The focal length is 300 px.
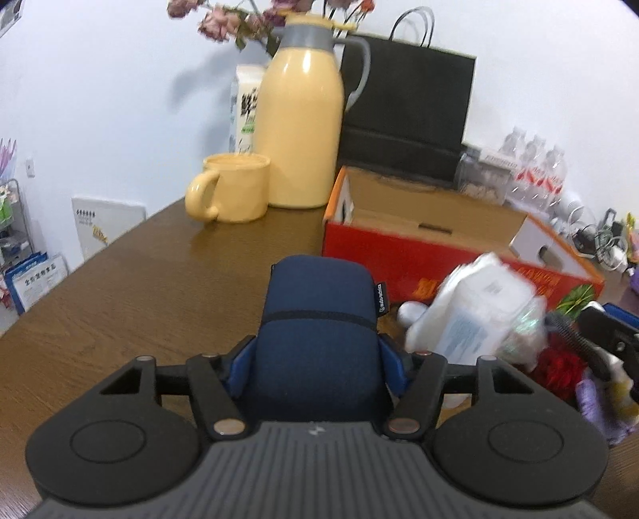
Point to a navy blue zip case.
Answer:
(316, 315)

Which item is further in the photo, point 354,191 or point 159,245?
point 354,191

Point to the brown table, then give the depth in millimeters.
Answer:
[140, 304], 224 millimeters

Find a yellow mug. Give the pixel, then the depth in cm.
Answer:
(236,192), 36.7 cm

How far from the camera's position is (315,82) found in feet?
1.216

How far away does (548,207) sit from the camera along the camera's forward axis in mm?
558

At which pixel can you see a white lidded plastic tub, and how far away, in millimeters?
(475, 319), 140 millimeters

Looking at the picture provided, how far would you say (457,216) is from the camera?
0.435m

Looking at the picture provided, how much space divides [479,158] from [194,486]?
0.560 m

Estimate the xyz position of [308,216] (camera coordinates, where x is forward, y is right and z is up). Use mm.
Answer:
(432, -14, 72)

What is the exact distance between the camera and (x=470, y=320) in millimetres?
142

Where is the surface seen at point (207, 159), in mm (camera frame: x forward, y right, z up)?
(380, -155, 150)

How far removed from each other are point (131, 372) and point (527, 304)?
0.679 feet

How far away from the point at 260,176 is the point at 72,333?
0.295m

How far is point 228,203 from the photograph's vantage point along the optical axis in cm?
37.2

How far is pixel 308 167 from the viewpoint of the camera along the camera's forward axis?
42.7 centimetres

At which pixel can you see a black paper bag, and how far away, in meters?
(407, 120), 0.493 meters

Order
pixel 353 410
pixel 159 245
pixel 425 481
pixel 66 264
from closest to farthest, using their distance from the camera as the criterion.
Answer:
pixel 425 481 → pixel 353 410 → pixel 159 245 → pixel 66 264

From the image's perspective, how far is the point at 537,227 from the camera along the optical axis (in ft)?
1.228

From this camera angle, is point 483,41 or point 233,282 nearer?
point 233,282

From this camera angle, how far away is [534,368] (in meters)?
0.179

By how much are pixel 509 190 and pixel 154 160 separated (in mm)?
937

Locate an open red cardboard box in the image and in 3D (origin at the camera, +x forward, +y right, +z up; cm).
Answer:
[399, 256], at (23.7, 6.7, 0.8)
